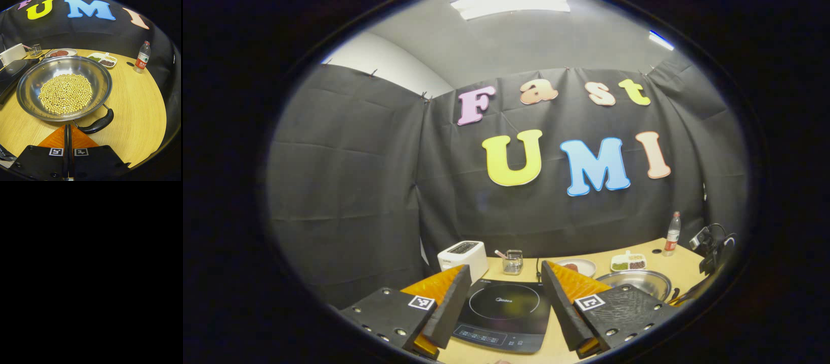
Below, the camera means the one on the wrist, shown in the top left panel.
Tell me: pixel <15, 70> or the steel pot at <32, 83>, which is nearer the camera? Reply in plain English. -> The closer one is the steel pot at <32, 83>.
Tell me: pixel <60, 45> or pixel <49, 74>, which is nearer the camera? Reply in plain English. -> The closer one is pixel <49, 74>.
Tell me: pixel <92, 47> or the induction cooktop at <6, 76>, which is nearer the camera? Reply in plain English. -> The closer one is the induction cooktop at <6, 76>.
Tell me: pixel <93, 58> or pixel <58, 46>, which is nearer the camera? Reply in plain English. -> The closer one is pixel <93, 58>.
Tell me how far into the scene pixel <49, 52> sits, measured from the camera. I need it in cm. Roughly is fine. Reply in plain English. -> I'd say 45 cm.
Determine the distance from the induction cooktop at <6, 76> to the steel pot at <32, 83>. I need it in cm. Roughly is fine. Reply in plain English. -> Close to 19 cm.
